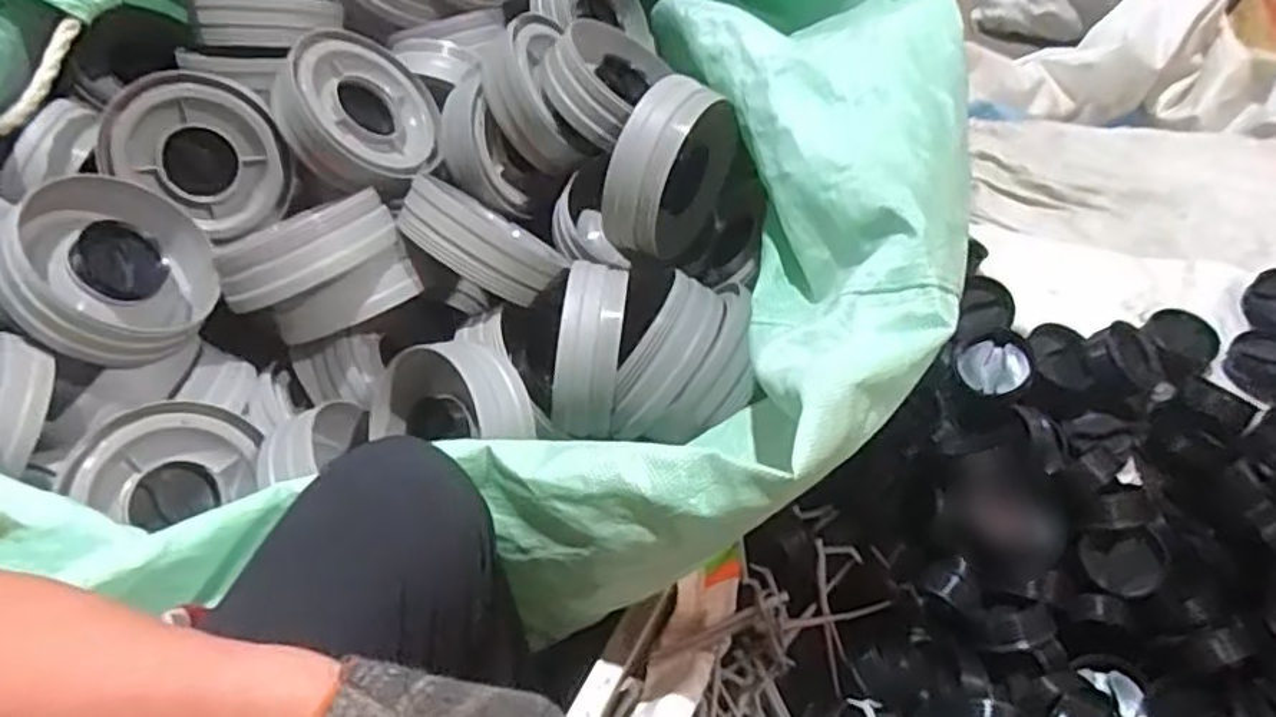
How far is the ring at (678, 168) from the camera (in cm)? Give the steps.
Opposite edges: (692, 78), (625, 250)
True size ≈ 17.3 cm
Size in pixels = √((692 − 625)² + (250 − 78)²) = 185 px
Focal length ≈ 820 px
Distance = focal length × true size / size in pixels = 820 × 17.3 / 185 = 76.7 cm
